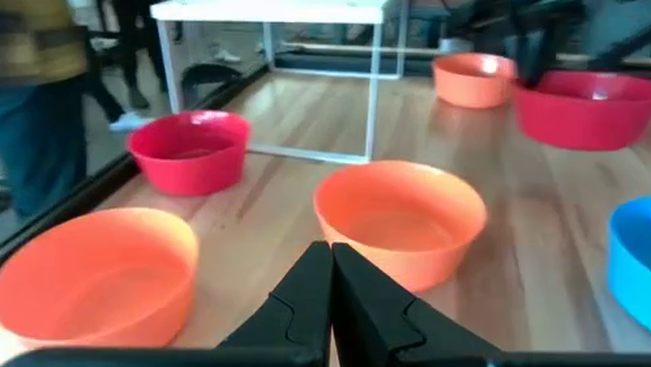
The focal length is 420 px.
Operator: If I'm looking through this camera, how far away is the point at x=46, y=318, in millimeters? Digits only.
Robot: 255
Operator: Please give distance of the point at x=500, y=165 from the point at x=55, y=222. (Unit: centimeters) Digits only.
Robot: 43.5
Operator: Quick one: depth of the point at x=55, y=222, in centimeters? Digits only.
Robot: 34.6
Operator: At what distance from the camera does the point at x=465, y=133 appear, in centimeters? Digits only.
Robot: 52.7
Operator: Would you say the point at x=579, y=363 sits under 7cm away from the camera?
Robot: Yes.
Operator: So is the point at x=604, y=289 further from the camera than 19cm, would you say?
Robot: Yes.
